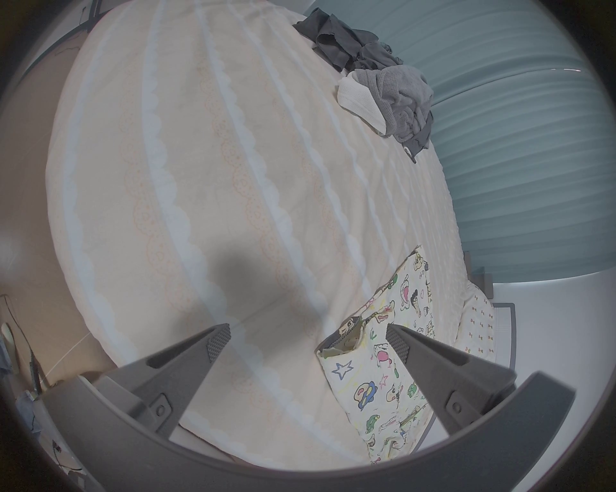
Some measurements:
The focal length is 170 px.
- What depth does the camera see pixel (318, 169) at (centimetres)?
- 17.9 cm
- please estimate depth for pixel (240, 197)
Give it in centimetres.
- 12.4 cm
- Give me the range from the camera to pixel (185, 317). Give it in centimetres.
- 9.2 cm
- Depth estimate for pixel (236, 392), please. Give it in centimetres.
- 10.1 cm
- How far apart are pixel (240, 197) and pixel (236, 392) in real space, point to point (centimetres)?
- 16.0 cm
